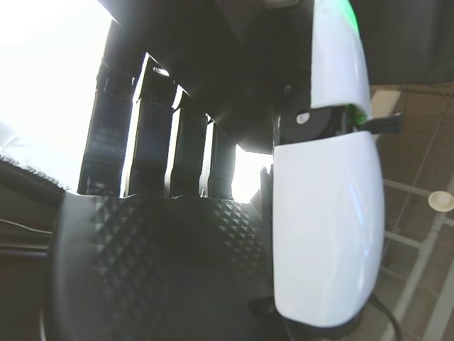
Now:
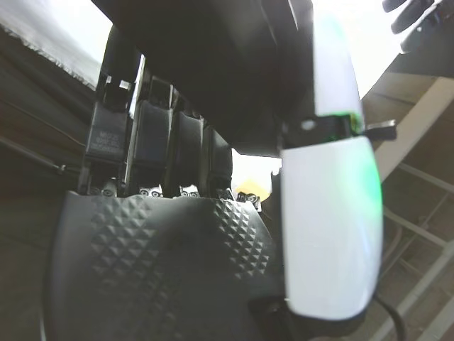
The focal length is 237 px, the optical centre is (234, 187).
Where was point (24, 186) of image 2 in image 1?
out of view
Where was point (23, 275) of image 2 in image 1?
out of view
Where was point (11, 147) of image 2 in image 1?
out of view
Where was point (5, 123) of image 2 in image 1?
out of view
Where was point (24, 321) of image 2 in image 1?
out of view
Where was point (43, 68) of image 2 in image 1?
out of view
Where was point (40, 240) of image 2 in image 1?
out of view
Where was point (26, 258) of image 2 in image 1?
out of view
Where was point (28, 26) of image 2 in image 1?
out of view
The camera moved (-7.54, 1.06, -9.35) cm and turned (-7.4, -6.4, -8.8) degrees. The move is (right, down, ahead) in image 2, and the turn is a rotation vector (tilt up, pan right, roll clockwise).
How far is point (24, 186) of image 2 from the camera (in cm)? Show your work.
Same point in image 1: out of view, so can't triangulate
Depth ≈ 48.6 cm
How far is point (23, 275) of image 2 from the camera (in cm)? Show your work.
Same point in image 1: out of view, so can't triangulate
Depth ≈ 43.4 cm
